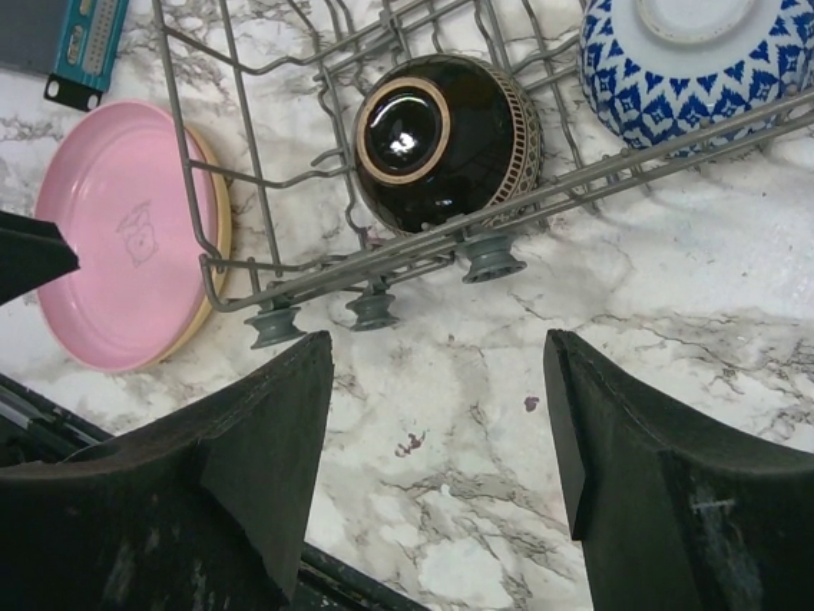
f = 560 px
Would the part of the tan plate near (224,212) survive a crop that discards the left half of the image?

no

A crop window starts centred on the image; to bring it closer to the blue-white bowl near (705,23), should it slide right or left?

right

